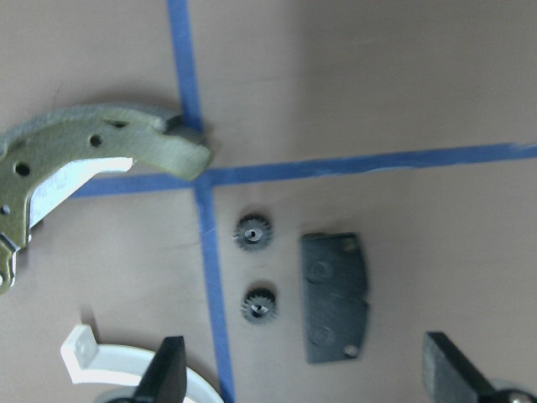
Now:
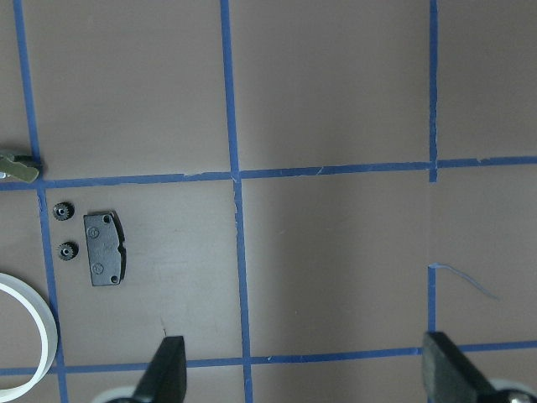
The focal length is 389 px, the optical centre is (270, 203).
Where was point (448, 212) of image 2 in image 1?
out of view
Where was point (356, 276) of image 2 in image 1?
out of view
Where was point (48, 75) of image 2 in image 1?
out of view
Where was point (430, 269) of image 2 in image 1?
out of view
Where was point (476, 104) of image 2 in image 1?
out of view
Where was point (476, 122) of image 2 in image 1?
out of view
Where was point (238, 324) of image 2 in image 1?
hidden
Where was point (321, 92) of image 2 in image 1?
out of view
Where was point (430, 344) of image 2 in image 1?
on the gripper
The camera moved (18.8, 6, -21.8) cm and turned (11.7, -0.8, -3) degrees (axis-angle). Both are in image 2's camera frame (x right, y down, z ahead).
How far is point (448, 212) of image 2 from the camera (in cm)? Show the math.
Match in image 1: out of view, so can't triangulate
Depth by eye ≈ 48.8 cm
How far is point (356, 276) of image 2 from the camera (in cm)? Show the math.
Match in image 1: out of view, so can't triangulate
Depth by eye ≈ 49.5 cm
